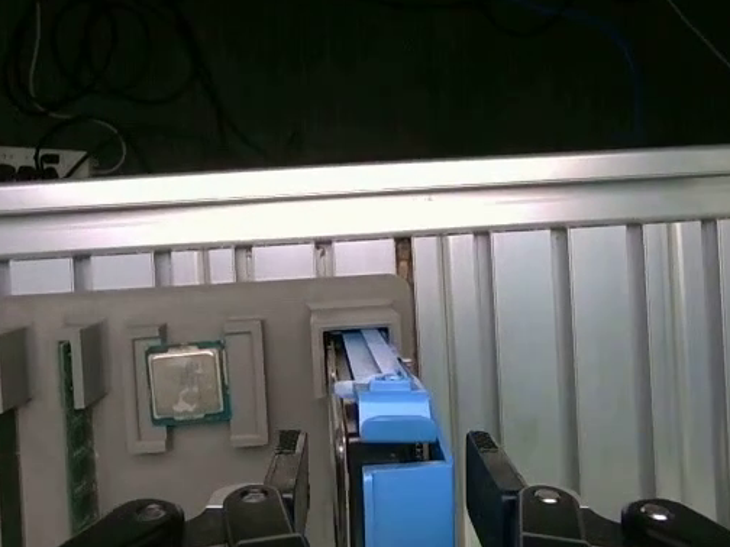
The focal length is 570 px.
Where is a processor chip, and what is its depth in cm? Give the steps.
Position in the image: (187, 372)
Endpoints: (185, 345), (191, 422)
Span in the image = sqrt((191 - 185)**2 + (422 - 345)**2) = 77 px
True span ~ 3.6 cm
Distance from the camera = focal length * true span / span in the image = 570 * 3.6 / 77 = 26.6 cm
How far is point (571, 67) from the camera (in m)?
1.122
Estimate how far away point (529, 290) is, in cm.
29.0
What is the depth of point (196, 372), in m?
0.264
